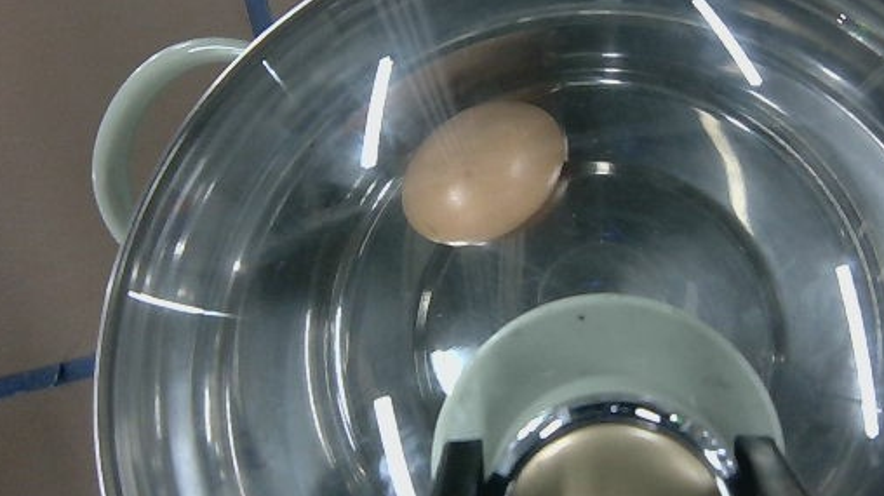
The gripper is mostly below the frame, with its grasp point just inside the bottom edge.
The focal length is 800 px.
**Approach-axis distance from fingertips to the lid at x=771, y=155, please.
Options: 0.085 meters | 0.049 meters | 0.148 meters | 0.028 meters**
0.085 meters

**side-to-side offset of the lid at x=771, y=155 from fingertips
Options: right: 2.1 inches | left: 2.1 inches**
right: 2.1 inches

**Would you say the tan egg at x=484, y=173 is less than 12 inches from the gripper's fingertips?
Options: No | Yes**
Yes

